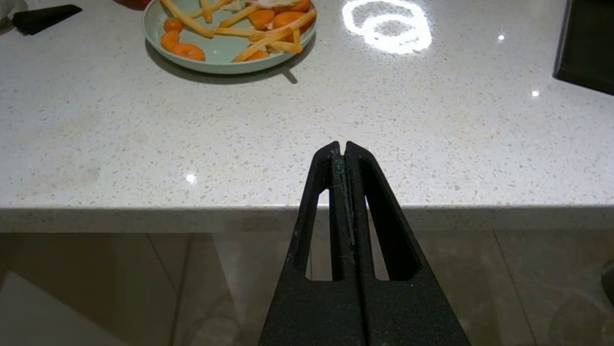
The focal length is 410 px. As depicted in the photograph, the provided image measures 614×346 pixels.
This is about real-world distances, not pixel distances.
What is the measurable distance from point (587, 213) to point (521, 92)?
148 millimetres

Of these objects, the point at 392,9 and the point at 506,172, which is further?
the point at 392,9

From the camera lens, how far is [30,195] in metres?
0.318

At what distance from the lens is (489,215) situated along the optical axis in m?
0.330

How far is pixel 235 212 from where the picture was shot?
31.5 centimetres

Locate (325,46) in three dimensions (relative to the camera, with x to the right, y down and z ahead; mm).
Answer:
(22, -145, 467)

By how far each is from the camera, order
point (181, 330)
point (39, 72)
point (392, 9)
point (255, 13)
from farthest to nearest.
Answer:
point (181, 330), point (392, 9), point (255, 13), point (39, 72)

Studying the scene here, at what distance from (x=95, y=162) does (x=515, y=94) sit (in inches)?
16.15

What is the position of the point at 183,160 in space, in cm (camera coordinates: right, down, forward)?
(-10.4, -1.0, 34.1)

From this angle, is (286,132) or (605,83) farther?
(605,83)

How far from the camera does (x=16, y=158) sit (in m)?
0.341

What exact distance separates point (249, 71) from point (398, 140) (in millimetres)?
163

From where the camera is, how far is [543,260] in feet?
4.171

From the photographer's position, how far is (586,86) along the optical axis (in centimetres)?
43.2

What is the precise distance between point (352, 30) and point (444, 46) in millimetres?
110

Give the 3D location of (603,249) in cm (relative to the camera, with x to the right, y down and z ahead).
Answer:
(96.4, 25.0, 129.9)

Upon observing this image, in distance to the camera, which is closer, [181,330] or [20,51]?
[20,51]

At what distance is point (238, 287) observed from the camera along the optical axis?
1177 millimetres

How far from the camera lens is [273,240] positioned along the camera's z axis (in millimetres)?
1274

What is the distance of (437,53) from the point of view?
1.525ft

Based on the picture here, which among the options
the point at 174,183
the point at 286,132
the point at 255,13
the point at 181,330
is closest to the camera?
the point at 174,183

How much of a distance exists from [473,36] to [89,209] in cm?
45.8

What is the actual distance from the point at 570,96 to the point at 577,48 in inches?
3.91
